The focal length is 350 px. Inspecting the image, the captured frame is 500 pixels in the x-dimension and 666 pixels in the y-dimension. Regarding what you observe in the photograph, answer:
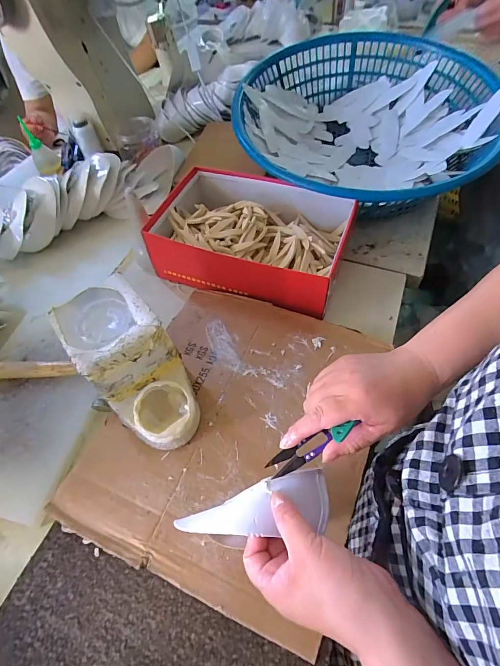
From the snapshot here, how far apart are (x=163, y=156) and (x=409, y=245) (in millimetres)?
604

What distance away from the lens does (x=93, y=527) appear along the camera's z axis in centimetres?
42.0

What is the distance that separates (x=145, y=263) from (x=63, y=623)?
0.54 metres

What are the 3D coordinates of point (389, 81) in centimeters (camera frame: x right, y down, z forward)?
(34.1, -61.6, 86.6)

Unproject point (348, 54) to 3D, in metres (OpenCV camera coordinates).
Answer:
(0.243, -0.685, 0.871)

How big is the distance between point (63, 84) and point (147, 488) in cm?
94.5

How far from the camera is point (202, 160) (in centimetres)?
91.0

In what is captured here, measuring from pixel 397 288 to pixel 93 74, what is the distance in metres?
0.86

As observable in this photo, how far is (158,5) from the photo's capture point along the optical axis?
1.09 metres

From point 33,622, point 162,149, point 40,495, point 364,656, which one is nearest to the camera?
point 364,656

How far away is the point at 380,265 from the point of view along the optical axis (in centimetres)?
67.5

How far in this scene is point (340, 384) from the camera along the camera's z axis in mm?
309

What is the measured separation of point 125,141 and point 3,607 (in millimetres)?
889

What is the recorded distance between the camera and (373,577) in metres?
0.25

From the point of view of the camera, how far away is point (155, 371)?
1.518 ft

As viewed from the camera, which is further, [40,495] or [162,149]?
[162,149]

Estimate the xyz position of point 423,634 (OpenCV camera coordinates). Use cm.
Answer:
(11.2, 19.5, 22.9)

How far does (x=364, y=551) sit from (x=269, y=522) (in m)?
0.10

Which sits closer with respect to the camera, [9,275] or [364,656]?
[364,656]

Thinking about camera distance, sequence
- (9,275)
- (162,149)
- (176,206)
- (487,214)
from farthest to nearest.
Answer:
(487,214), (162,149), (9,275), (176,206)

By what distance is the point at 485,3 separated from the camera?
0.80 metres

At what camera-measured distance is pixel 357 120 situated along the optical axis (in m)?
0.87

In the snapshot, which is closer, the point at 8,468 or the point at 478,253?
the point at 8,468
